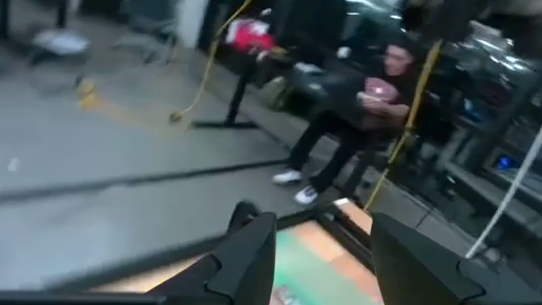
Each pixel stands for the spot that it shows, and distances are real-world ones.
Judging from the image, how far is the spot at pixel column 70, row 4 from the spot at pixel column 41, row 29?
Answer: ~0.56 m
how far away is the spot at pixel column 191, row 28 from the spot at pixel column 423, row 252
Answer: ~5.37 m
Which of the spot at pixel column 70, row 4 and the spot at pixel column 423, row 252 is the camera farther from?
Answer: the spot at pixel column 70, row 4
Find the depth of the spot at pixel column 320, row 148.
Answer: ~3.42 m
